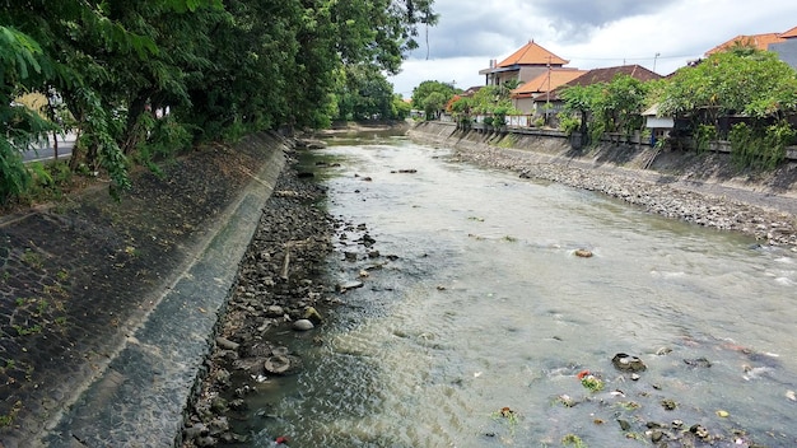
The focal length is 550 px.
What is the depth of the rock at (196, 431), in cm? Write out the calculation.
Edge pixels: (185, 434), (207, 427)
Physical size ≈ 28.5 cm
Size in the image = √((207 − 185)² + (434 − 427)²) = 23 px
Distance from the camera = focal length × physical size ÷ size in the image = 550 × 28.5 ÷ 23 = 681.5 cm
